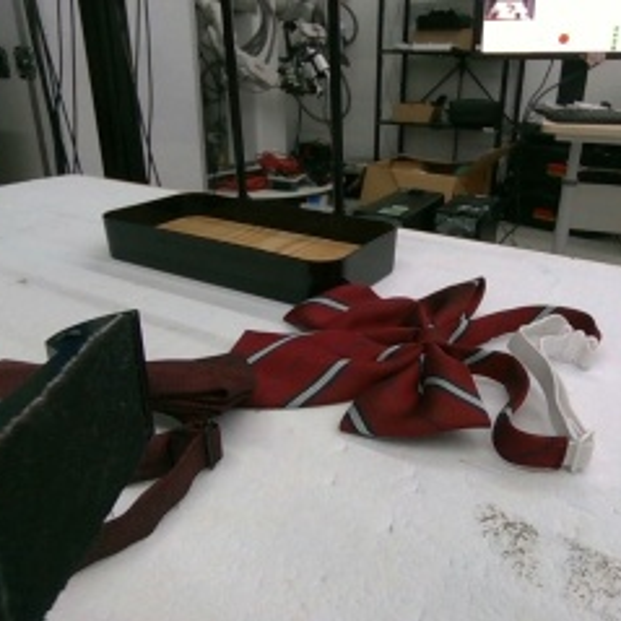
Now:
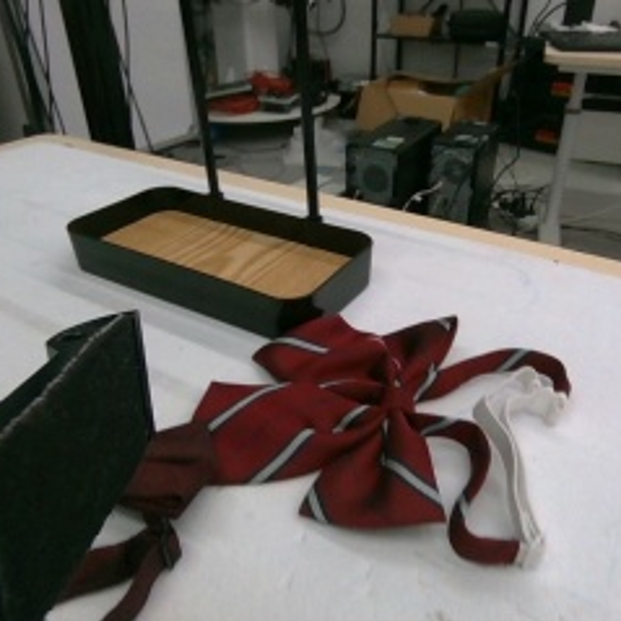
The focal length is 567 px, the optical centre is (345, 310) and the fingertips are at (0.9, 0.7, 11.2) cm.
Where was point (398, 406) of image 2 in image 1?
[434, 341]
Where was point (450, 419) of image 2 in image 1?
[485, 351]
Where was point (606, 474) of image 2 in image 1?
out of view
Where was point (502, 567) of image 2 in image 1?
[550, 471]
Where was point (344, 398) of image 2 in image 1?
[378, 343]
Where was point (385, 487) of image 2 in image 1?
[428, 398]
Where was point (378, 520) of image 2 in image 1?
[422, 427]
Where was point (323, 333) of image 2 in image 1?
[353, 297]
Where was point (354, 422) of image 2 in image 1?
[392, 355]
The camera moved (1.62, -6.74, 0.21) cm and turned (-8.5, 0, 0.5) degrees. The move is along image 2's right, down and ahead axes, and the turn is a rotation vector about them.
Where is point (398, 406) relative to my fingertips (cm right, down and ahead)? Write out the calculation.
Same point in image 1: (434, 341)
Lens distortion: small
Without the rotation = (434, 341) rotated by (8.5, 0, -0.5) degrees = (434, 256)
Shift in y = 256 - 406 = -150 px
Pixels from centre = 256 - 310 = -54 px
Depth = (focal length * move down - pixels from centre * move ahead) / shift = (567 * (-6.74) - (-54) * 0.21) / (-150) = (-3821.58 - (-11.34)) / (-150) = -3810.24 / (-150) = 25.4 cm
Right of the camera = (x - centre x) * depth / focal length = (398 - 345) * 25.4 / 567 = 2.4 cm
Down from the camera = (y - centre y) * depth / focal length = (406 - 310) * 25.4 / 567 = 4.3 cm
From the fingertips = (right, down, depth) - fingertips = (2.4, 4.3, 25.4) - (0.9, 0.7, 11.2) = (1.5, 3.6, 14.2) cm
Would the fingertips close on that exact spot? no
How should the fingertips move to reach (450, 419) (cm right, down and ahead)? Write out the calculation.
Same point in image 1: (485, 351)
Lens distortion: small
Without the rotation = (485, 351) rotated by (8.5, 0, -0.5) degrees = (485, 266)
Shift in y = 266 - 419 = -153 px
Pixels from centre = 266 - 310 = -44 px
Depth = (focal length * move down - pixels from centre * move ahead) / shift = (567 * (-6.74) - (-44) * 0.21) / (-153) = (-3821.58 - (-9.24)) / (-153) = -3812.34 / (-153) = 24.9 cm
Right of the camera = (x - centre x) * depth / focal length = (450 - 345) * 24.9 / 567 = 4.6 cm
Down from the camera = (y - centre y) * depth / focal length = (419 - 310) * 24.9 / 567 = 4.8 cm
From the fingertips = (right, down, depth) - fingertips = (4.6, 4.8, 24.9) - (0.9, 0.7, 11.2) = (3.7, 4.1, 13.7) cm
Would the fingertips close on that exact spot? no
